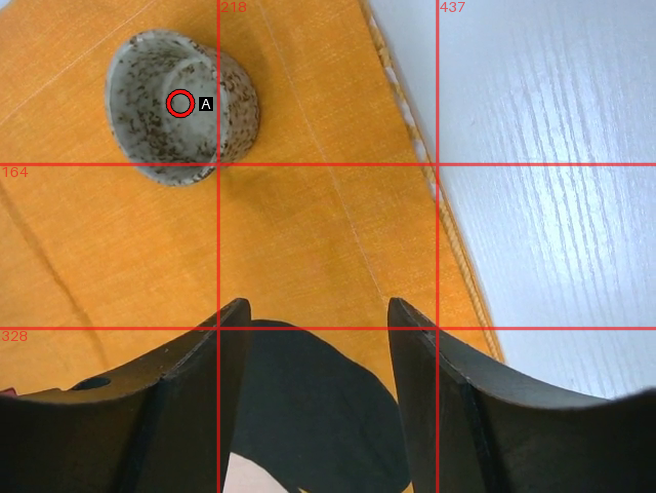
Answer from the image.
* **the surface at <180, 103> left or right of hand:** Left
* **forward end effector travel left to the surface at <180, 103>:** 13 centimetres
